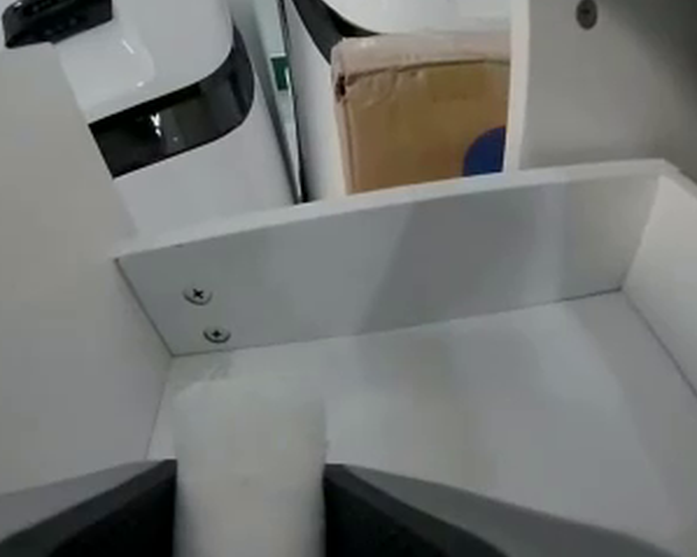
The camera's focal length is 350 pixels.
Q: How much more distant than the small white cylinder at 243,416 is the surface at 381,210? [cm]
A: 7.4
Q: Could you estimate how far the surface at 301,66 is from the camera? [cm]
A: 60.5
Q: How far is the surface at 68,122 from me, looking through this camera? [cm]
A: 12.6
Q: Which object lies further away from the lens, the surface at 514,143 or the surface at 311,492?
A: surface at 514,143
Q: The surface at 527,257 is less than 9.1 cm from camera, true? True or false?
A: False
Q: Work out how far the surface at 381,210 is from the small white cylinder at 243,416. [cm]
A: 10.6
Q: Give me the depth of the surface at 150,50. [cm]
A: 41.1
